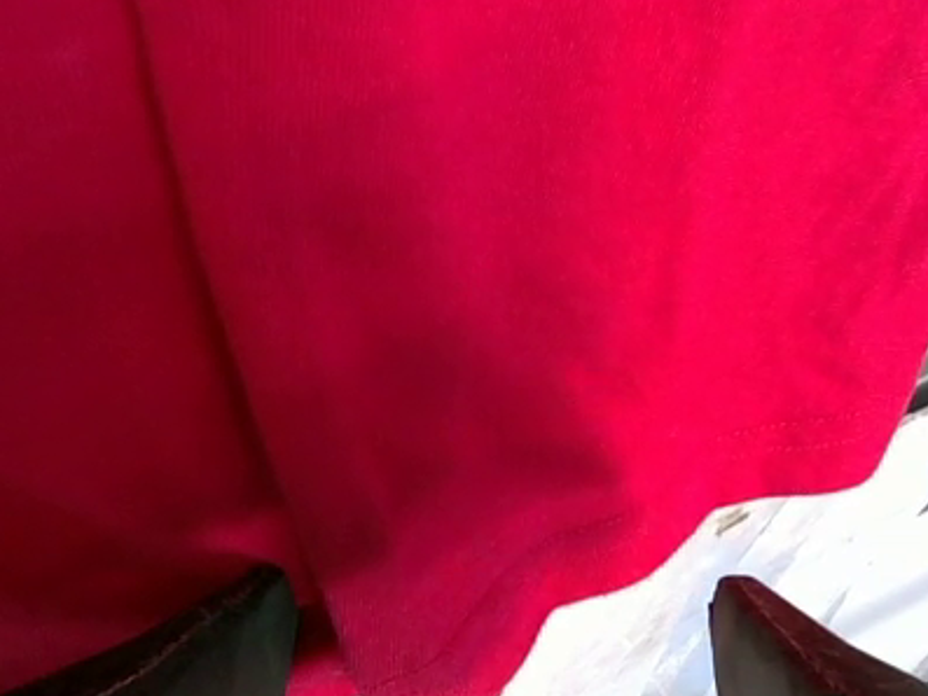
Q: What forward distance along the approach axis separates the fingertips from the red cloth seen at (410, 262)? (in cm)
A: ~1.2 cm
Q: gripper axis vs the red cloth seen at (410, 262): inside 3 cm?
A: no
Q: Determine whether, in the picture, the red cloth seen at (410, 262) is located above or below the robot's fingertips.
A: above
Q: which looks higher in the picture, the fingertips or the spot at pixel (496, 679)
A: the fingertips
